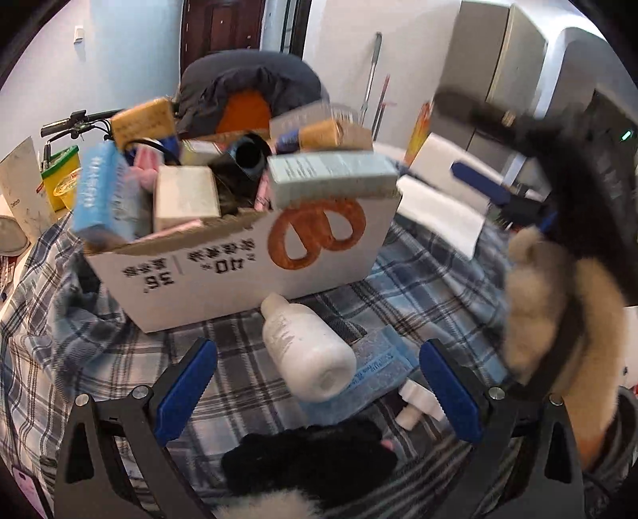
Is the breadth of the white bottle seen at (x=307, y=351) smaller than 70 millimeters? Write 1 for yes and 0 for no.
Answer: 1
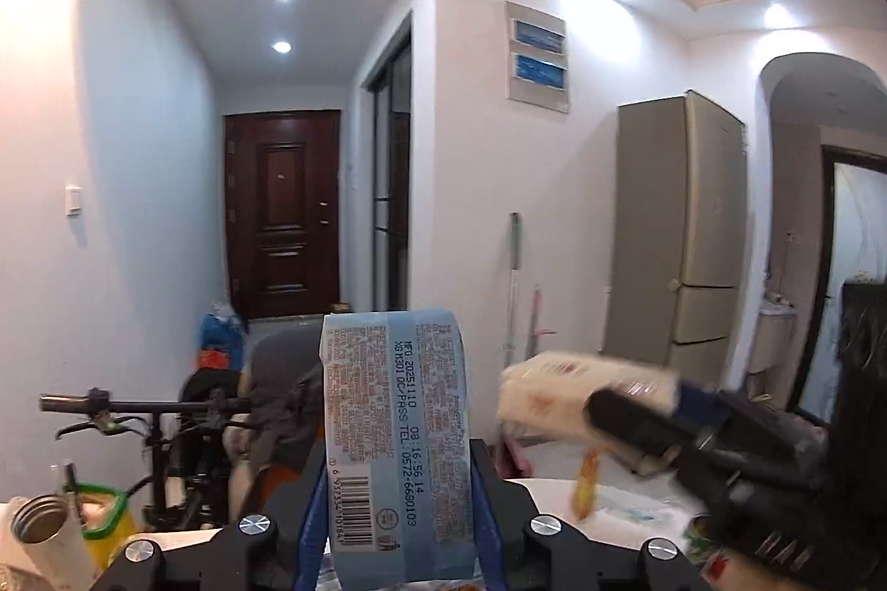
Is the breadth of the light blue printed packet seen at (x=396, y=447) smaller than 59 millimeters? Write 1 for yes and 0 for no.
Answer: 1
